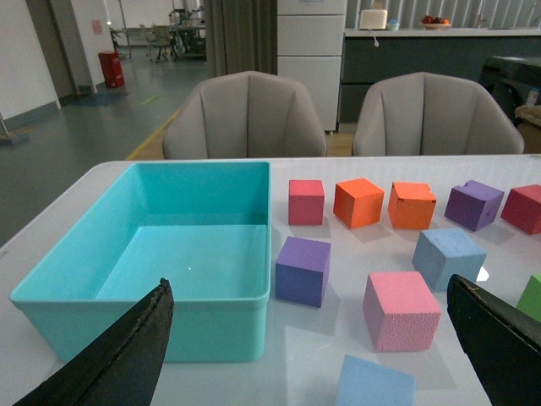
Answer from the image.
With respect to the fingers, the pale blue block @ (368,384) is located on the right.
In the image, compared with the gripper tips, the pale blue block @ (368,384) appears lower.
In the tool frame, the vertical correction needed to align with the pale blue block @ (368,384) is 19 cm down.
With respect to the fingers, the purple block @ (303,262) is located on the right.
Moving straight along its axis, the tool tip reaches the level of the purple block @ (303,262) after 24 cm.
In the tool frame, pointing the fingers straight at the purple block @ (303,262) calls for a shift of 3 cm right and 19 cm down.
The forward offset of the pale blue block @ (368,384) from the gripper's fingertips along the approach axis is 9 cm.
